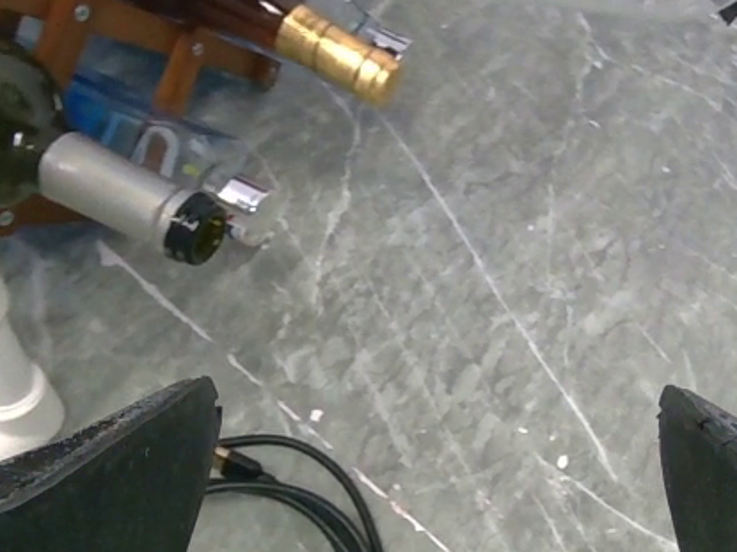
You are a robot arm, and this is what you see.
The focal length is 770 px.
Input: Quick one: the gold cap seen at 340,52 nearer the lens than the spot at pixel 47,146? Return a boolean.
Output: False
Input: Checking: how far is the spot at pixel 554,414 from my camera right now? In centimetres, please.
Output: 44.4 cm.
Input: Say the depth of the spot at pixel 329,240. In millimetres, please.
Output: 507 mm.
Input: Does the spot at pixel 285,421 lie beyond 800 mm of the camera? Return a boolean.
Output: False
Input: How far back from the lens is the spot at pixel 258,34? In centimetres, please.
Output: 42.3 cm.
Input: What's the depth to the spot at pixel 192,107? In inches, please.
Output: 22.3 in.
